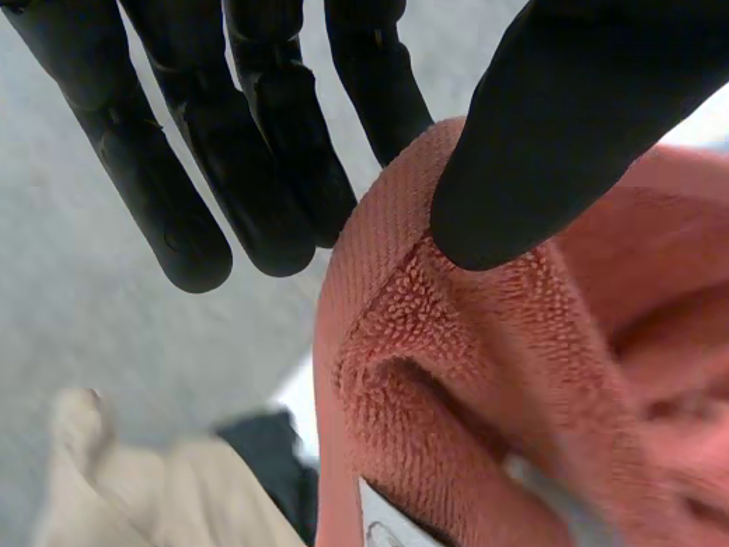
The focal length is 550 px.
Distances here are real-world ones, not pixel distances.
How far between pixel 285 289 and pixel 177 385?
0.629 ft

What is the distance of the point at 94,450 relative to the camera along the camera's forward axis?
0.396 metres

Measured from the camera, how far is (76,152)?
65.4 cm

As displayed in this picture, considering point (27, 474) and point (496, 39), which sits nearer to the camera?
point (27, 474)

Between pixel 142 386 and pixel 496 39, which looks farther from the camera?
pixel 496 39

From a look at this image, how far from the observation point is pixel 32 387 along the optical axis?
628mm

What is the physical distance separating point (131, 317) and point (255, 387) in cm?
19.0

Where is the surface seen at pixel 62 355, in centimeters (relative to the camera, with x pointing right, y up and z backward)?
(-36.2, -9.8, -64.2)

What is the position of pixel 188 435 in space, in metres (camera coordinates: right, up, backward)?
(-0.230, -0.212, -0.707)

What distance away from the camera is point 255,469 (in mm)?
378

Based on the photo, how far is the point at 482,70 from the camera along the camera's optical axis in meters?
0.932

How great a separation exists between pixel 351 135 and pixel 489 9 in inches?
14.10

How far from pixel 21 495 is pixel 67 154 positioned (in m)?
0.406

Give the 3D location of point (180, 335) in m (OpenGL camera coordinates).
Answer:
(-0.240, -0.081, -0.705)

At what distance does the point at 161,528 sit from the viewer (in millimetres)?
360

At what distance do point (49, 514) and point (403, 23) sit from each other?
797 millimetres

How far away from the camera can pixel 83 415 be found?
1.380 feet

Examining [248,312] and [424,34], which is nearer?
[248,312]

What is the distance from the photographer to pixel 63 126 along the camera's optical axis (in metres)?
0.648

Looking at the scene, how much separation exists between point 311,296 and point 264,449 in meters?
0.390

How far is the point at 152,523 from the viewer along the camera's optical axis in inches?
14.24
